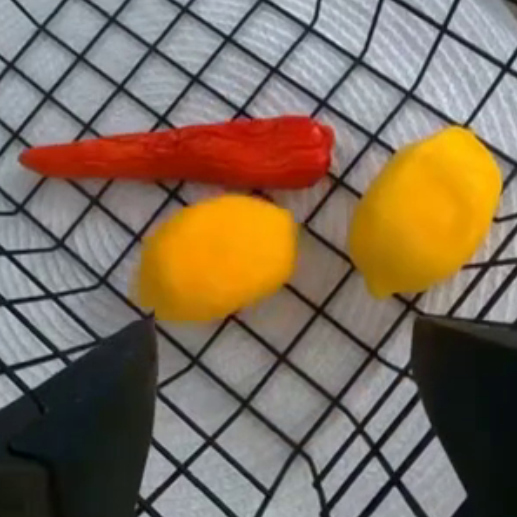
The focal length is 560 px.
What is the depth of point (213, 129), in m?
0.247
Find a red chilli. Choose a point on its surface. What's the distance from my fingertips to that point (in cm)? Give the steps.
Where the fingertips would meet: at (288, 342), depth: about 10.9 cm
Red chilli: at (192, 152), depth: about 24.6 cm
Forward = object depth - fingertip depth = 24.6 - 10.9 = 13.7 cm
Right of the fingertips: about -2.9 cm
Down from the fingertips: about -6.0 cm
Distance = sqrt(forward^2 + right^2 + down^2) = sqrt(13.7^2 + (-2.9)^2 + (-6.0)^2) = 15.2 cm
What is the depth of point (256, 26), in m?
0.276
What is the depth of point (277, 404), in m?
0.243
